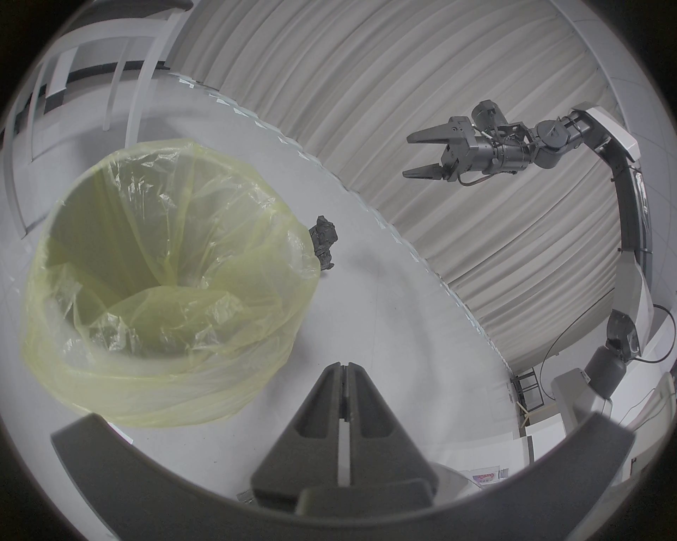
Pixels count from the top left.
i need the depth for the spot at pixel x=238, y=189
Approximately 18.3 centimeters
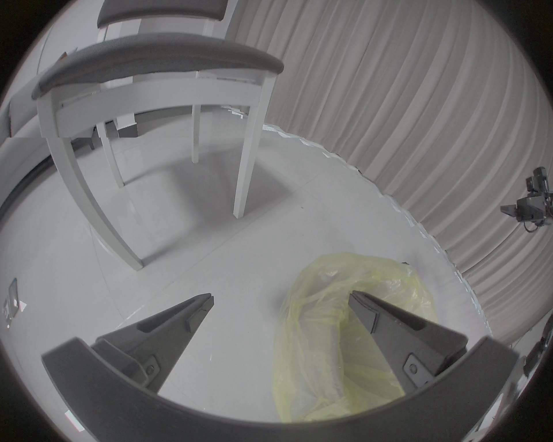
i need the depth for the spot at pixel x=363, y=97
Approximately 80.0 centimeters
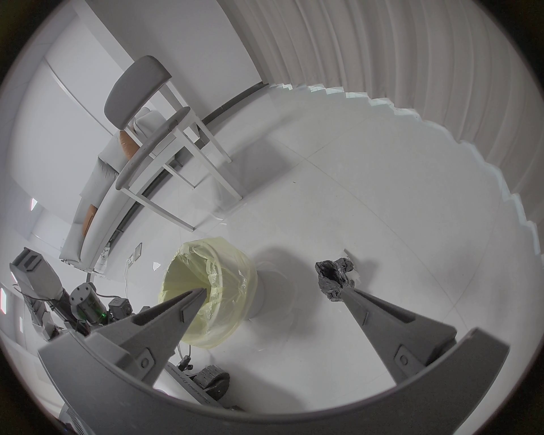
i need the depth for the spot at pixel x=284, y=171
Approximately 67.3 centimeters
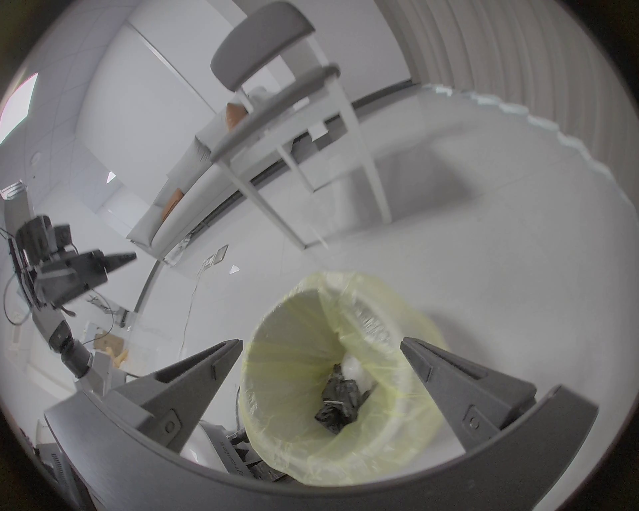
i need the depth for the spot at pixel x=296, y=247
Approximately 70.3 centimeters
